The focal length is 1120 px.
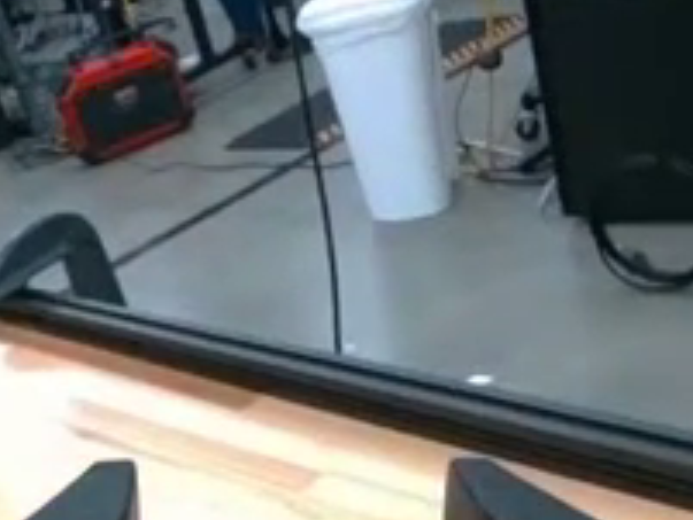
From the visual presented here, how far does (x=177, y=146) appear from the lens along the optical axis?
4.021m

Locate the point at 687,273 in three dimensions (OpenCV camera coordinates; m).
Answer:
(0.625, 0.029, 2.170)

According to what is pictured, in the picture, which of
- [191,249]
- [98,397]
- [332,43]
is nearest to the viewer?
[98,397]

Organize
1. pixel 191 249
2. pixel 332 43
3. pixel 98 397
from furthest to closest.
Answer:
pixel 191 249
pixel 332 43
pixel 98 397

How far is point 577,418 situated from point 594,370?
1.575m

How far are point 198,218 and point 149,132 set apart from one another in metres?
1.056

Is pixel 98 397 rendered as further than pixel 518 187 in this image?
No

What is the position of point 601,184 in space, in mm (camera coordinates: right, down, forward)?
(514, -153, 2388)

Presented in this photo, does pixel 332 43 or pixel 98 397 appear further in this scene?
pixel 332 43

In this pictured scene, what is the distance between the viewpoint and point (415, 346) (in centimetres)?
220.4

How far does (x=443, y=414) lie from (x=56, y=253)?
0.366m

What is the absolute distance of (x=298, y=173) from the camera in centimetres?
340.0

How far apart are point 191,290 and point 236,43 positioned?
7.276 feet

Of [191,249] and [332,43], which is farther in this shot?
[191,249]

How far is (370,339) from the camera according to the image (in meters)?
2.277

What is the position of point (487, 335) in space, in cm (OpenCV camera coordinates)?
(26.3, 14.8, 218.7)

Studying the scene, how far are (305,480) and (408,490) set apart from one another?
4.8cm

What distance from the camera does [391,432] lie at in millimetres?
494

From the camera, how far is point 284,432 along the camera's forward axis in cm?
51.3

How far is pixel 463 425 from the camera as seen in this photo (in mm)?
473

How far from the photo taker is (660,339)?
2.033m

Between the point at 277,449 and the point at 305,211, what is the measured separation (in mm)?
2591

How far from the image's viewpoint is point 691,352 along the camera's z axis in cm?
196.2
